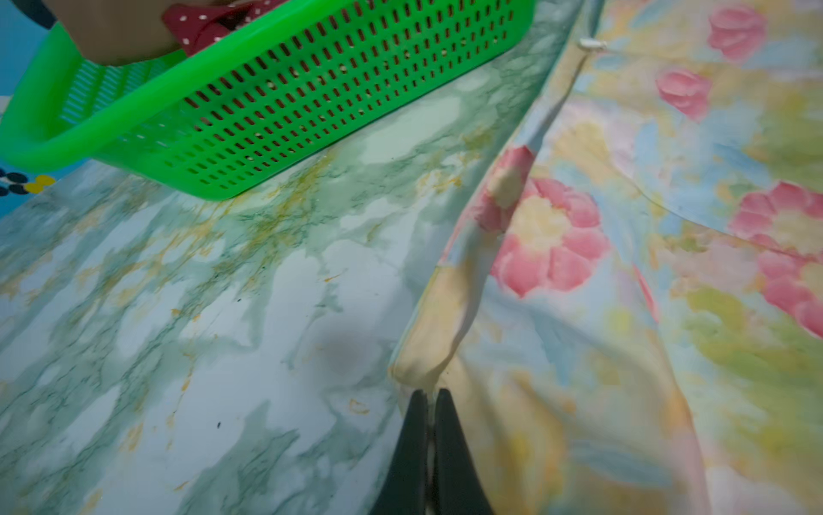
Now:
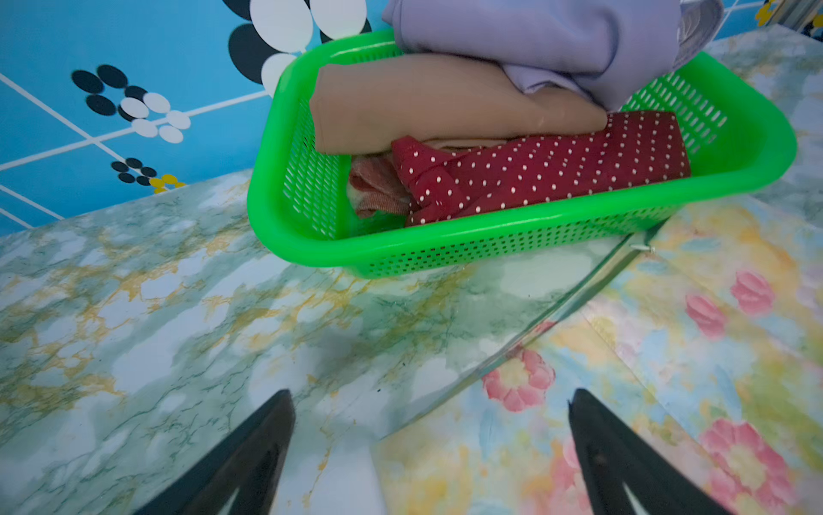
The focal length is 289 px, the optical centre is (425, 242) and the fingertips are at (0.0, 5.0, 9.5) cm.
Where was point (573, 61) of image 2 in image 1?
out of view
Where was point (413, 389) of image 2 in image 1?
[273, 287]
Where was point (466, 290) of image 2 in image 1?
[327, 176]
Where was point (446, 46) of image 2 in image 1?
out of view
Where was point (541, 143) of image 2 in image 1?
out of view
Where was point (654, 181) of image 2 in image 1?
out of view
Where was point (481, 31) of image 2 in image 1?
out of view
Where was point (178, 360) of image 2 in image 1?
[54, 337]
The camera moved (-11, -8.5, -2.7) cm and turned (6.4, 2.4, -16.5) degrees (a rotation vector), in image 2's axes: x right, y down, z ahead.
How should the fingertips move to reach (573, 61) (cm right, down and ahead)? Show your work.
Same point in image 1: out of view, so can't triangulate
Depth: about 23.2 cm
Right of the camera: about 11.8 cm
Down from the camera: about -13.6 cm
From the fingertips = (right, down, depth) - fingertips = (11.8, -13.6, 23.2) - (0.0, 5.0, 9.5) = (11.8, -18.6, 13.7) cm
If I closed now, would that point be between the fingertips? no
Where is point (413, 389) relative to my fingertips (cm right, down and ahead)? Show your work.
Same point in image 1: (273, 287)
Lens distortion: small
Corrected for the turn = (273, 287) rotated by (-6.4, -2.4, 16.5) degrees = (243, 273)
Shift in x = 243 - 413 = -170 px
Pixels from centre = 243 - 425 = -182 px
Depth = (focal length * move right - pixels from centre * move ahead) / shift = (289 * (-11) - (-182) * (-2.7)) / (-170) = (-3179 - 491.4) / (-170) = -3670.4 / (-170) = 21.6 cm
Right of the camera: about -0.9 cm
Down from the camera: about 10.3 cm
From the fingertips = (right, down, depth) - fingertips = (-0.9, 10.3, 21.6) - (0.0, 5.0, 9.5) = (-0.9, 5.3, 12.1) cm
If I closed now, would that point be between the fingertips? no
